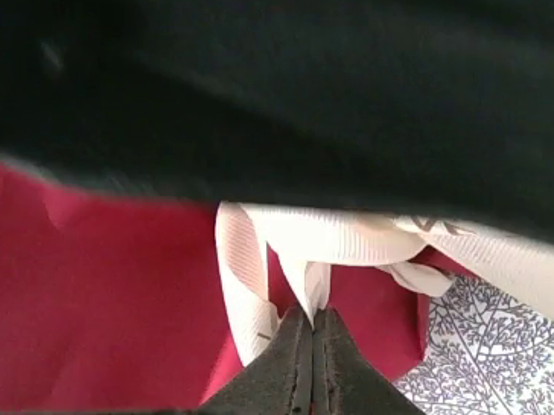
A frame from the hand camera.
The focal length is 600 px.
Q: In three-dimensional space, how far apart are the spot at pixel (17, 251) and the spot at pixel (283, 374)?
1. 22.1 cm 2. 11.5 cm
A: 2
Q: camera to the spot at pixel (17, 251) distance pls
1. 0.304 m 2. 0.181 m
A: 2
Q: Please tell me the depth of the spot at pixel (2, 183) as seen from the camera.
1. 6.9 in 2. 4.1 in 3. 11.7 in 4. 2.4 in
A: 1
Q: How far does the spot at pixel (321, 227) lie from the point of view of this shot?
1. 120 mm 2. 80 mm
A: 1
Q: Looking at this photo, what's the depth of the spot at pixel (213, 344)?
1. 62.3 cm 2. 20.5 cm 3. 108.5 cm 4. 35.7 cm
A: 2
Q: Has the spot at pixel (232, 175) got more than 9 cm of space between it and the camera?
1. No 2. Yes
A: 1
